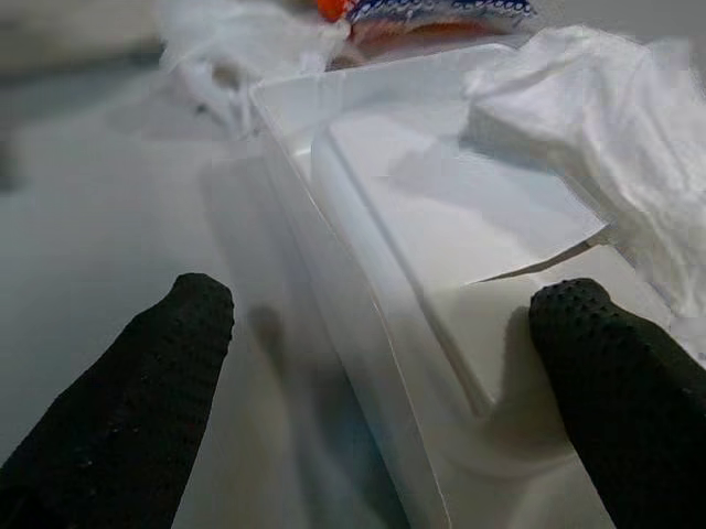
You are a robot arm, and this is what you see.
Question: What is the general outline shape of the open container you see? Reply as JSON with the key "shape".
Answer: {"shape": "rectangular"}

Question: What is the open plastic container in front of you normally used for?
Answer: It is normally used for holding or storing things.

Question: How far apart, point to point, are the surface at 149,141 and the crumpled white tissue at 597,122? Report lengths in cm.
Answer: approx. 14.1 cm

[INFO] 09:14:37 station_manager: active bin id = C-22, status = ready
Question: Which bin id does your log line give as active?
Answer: C-22

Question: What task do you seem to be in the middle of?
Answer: I seem to be reaching with my gripper for something at the white plastic container.

